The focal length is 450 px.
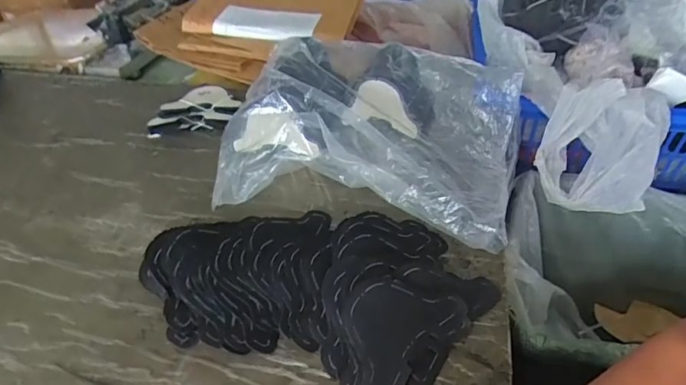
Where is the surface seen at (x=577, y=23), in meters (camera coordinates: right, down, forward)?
(0.410, -0.296, 0.779)

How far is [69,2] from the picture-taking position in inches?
90.53

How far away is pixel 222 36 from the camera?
88.3 centimetres

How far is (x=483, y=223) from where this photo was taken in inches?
17.52

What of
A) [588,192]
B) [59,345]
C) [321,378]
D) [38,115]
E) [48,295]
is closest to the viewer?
[321,378]

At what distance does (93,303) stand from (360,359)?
0.992ft

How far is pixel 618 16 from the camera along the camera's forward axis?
0.791 meters

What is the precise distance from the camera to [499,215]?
460 millimetres

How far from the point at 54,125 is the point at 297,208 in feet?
1.579

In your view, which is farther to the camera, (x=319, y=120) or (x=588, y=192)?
(x=588, y=192)

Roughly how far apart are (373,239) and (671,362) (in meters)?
0.275

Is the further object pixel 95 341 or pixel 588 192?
pixel 588 192

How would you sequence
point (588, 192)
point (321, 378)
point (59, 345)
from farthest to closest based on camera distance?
point (588, 192) > point (59, 345) > point (321, 378)

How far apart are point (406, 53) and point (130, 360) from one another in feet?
1.668

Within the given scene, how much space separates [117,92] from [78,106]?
0.228 ft

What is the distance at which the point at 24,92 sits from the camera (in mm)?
807

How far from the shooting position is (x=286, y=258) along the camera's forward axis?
484mm

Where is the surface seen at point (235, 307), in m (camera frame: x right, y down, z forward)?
(-0.109, 0.116, 0.449)

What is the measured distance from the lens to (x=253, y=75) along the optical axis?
2.734 feet

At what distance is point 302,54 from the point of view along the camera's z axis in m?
0.666

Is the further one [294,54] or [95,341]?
[294,54]

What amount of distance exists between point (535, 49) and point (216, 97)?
1.886ft

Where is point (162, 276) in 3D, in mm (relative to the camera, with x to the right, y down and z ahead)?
(-190, 88, 468)
